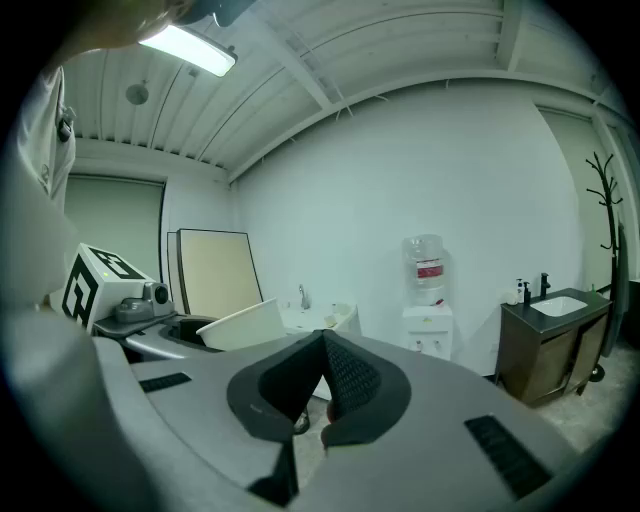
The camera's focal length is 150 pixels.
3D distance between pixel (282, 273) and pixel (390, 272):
1.14 meters
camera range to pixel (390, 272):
1.10 meters
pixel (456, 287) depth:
0.85 meters
